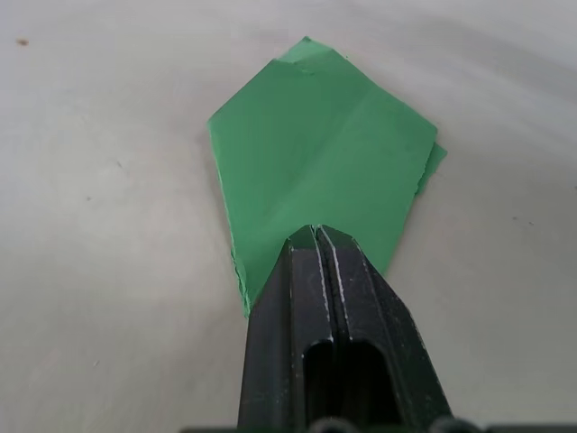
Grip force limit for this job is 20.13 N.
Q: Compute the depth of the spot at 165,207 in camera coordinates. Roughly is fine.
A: 111 millimetres
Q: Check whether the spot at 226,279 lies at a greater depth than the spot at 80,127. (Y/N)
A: N
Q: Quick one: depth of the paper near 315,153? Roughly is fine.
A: 123 millimetres
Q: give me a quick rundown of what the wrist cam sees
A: A piece of folded green paper lies on a pale surface with a few small specks and marks. The black gripper fingers come in from the bottom of the frame and overlap the lower part of the paper in view.
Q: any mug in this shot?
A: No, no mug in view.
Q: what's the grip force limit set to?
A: 20.13 N
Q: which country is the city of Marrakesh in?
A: Marrakesh is in Morocco.
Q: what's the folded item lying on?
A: A pale, speckled flat surface.
